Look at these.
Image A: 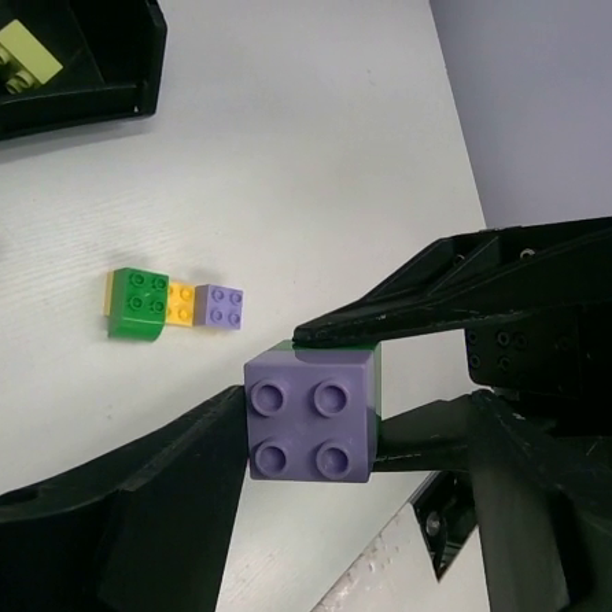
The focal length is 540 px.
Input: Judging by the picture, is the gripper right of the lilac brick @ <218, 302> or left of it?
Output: Right.
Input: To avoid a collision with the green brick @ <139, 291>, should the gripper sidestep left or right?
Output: Right.
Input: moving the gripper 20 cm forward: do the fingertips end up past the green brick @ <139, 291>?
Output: Yes.
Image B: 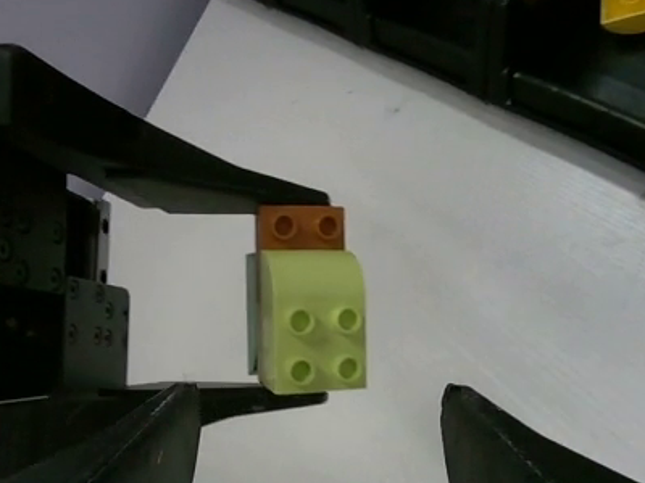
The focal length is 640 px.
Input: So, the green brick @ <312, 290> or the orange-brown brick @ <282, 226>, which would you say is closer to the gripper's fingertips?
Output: The green brick.
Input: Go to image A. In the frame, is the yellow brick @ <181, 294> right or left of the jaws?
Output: Left.
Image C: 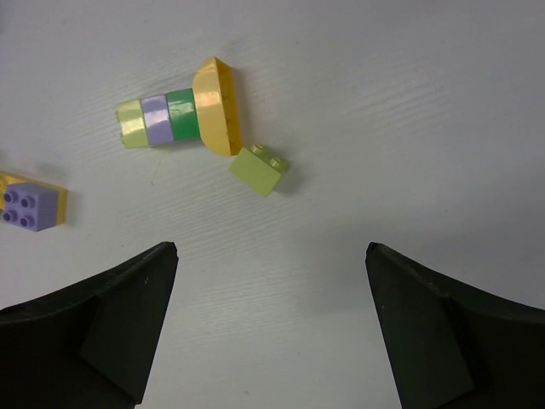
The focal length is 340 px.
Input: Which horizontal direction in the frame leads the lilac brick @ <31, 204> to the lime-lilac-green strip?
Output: Right.
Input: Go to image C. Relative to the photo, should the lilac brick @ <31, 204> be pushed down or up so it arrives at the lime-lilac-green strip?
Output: Up.
